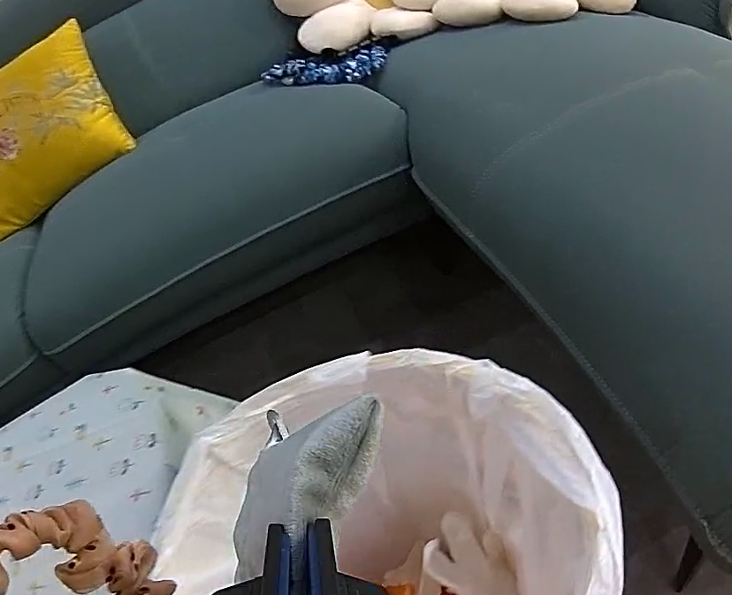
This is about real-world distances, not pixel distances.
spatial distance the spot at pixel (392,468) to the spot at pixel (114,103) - 1.080 meters
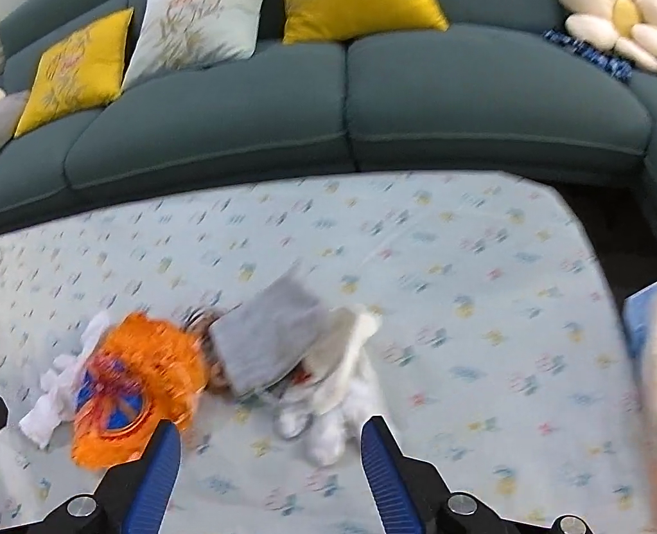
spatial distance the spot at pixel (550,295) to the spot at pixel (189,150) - 0.734 meters
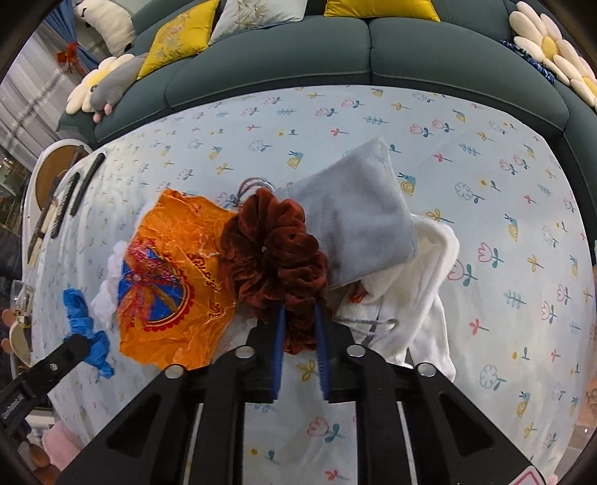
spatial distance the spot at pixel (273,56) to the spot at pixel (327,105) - 0.470 meters
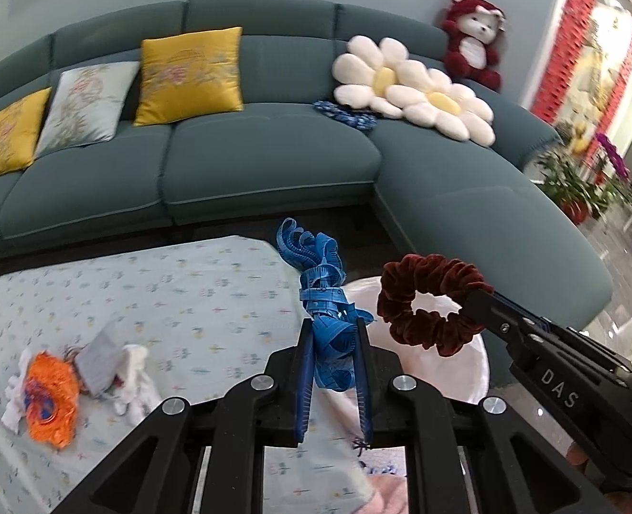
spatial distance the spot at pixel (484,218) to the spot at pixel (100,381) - 0.883 meters
